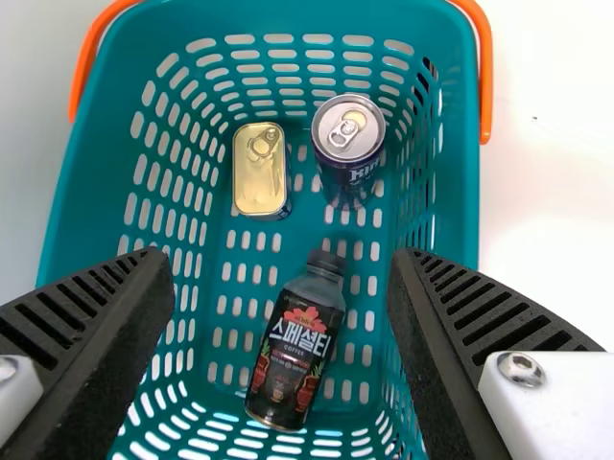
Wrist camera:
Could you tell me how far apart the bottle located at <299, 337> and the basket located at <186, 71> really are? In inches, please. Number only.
10.3
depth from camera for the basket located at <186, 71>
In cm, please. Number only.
33.7
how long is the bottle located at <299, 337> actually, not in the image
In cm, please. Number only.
16.1
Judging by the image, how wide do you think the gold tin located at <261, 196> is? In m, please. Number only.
0.057
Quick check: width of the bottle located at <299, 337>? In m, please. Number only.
0.062
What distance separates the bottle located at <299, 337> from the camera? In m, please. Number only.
0.332
